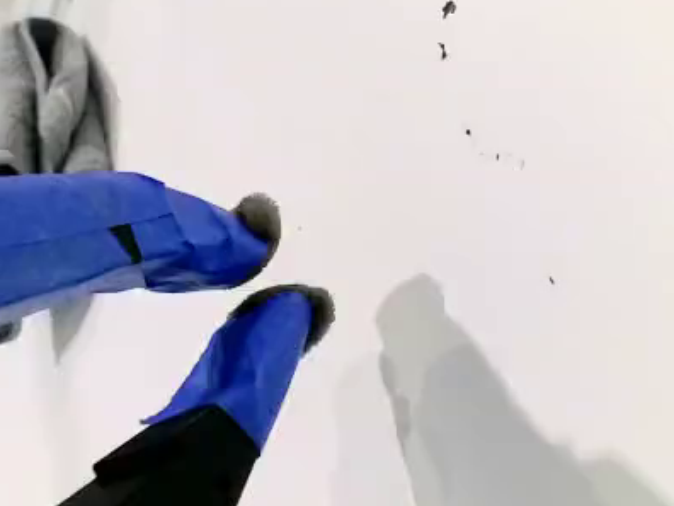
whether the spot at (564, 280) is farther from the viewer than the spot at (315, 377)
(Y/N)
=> N
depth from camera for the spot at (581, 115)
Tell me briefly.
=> 12.0 cm.
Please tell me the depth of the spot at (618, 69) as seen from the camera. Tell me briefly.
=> About 11.5 cm.
